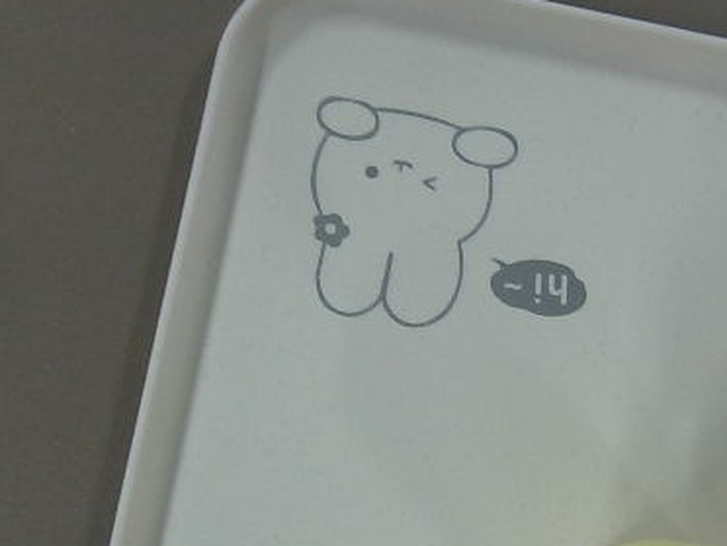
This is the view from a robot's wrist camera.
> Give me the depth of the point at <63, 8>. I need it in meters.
0.279 m
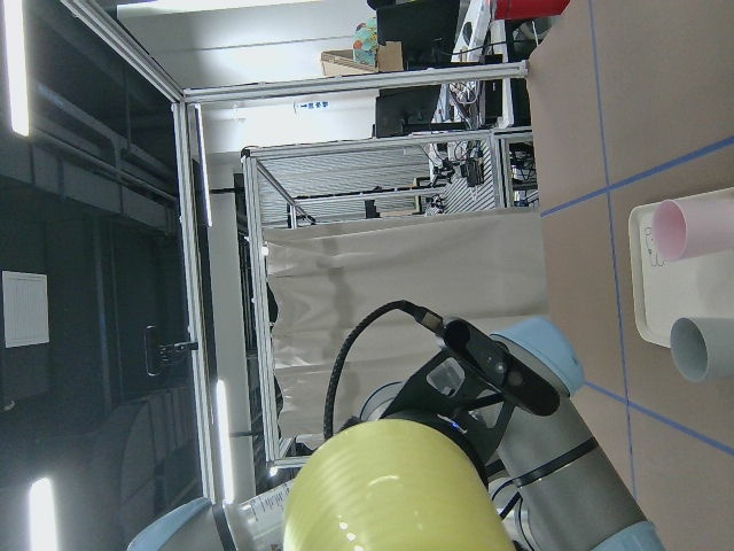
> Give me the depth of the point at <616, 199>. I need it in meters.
0.959 m
